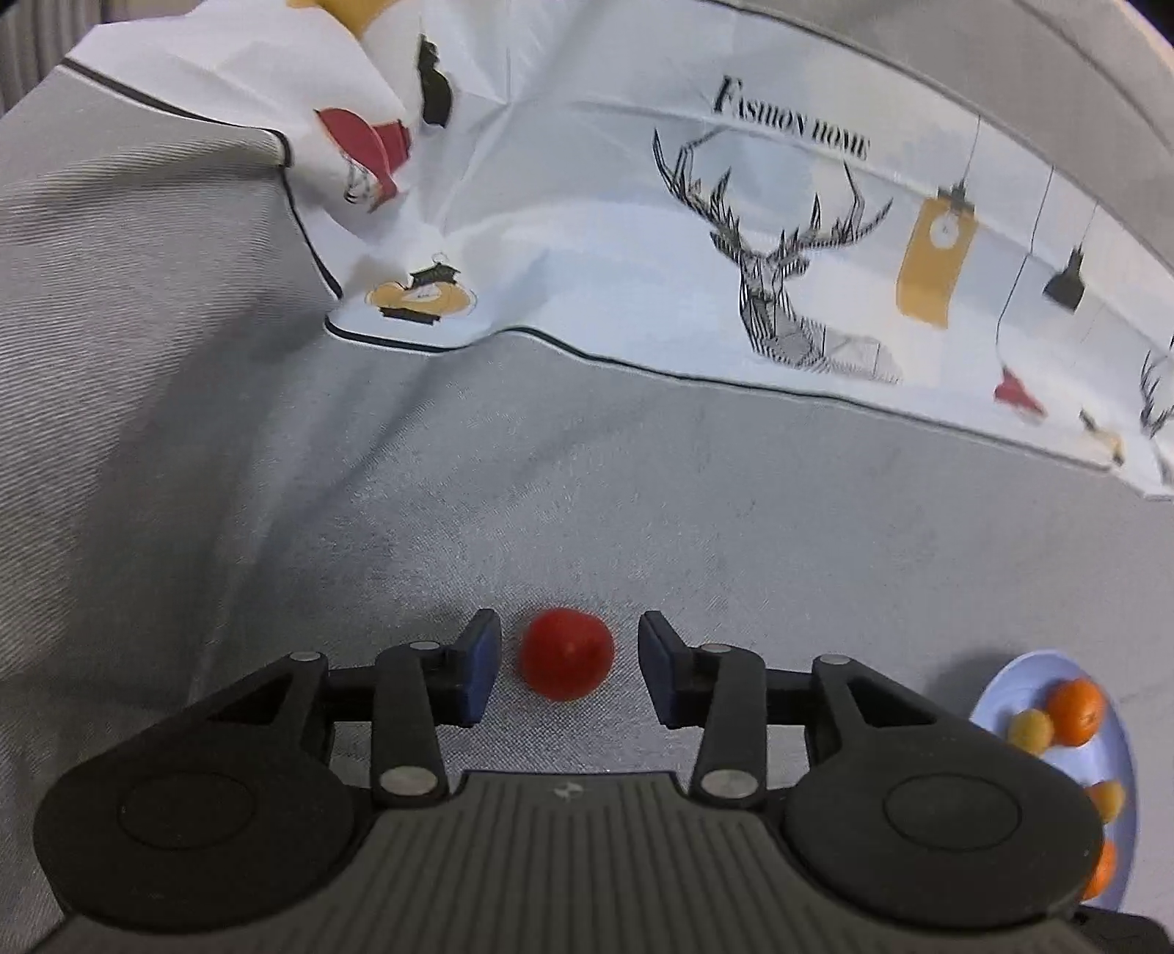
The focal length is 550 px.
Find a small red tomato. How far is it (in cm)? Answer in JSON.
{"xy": [566, 654], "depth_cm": 17.4}
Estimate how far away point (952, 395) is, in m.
0.335
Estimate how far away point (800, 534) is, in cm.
24.5
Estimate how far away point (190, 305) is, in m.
0.128
